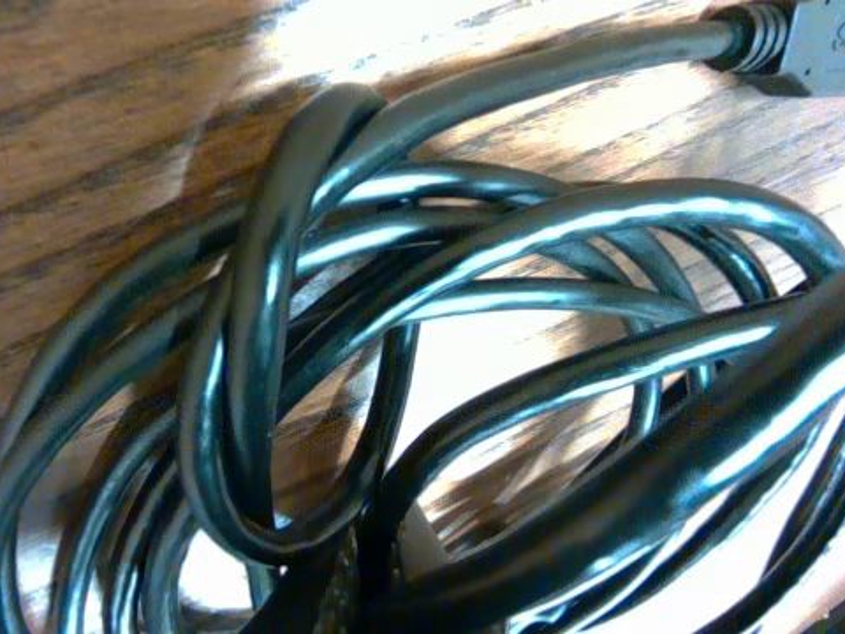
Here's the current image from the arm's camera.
**Should you shift left or right to be lined up with the plug @ (821, 46)?
A: right
B: left**
A

**What's the depth of the plug @ (821, 46) in this frame?
A: 0.081 m
B: 0.169 m**
A

**Gripper vs the plug @ (821, 46) in the camera picture: move up or move down to point straight at it?
A: up
B: down**
A

